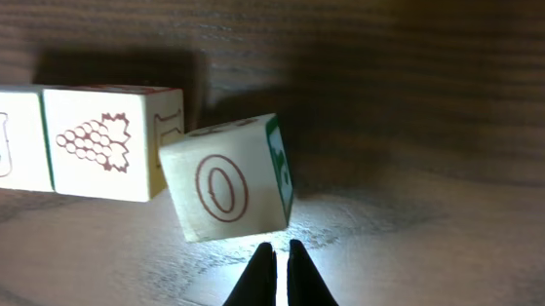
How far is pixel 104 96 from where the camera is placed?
0.084 metres

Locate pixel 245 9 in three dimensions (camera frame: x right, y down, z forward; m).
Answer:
(-0.009, -0.046, 0.102)

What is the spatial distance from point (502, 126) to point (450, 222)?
1.44 inches

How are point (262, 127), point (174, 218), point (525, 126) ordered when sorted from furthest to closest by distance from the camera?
point (174, 218) → point (525, 126) → point (262, 127)

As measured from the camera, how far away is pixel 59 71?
4.48 inches

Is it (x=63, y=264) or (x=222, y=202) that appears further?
(x=63, y=264)

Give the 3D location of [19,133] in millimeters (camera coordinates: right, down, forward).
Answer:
(-72, -5, 89)

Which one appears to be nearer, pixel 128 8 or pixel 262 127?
pixel 262 127

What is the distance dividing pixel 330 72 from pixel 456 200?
62 mm

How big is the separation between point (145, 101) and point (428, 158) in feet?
0.297

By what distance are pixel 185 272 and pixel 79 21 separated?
10.1 cm

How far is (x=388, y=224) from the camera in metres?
0.113

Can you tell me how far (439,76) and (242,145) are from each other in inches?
2.66

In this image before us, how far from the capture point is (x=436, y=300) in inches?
4.66

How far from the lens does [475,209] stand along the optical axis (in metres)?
0.108

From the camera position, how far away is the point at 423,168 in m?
0.107

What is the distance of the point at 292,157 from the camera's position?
112mm

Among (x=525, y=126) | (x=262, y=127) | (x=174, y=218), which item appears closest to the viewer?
(x=262, y=127)

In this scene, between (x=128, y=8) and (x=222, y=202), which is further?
(x=128, y=8)

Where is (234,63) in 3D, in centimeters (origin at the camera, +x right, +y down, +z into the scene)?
(-1.3, -3.0, 10.6)

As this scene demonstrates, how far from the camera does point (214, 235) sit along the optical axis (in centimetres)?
8.9

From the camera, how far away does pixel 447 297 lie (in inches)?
4.62

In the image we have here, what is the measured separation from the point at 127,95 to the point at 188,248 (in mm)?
68
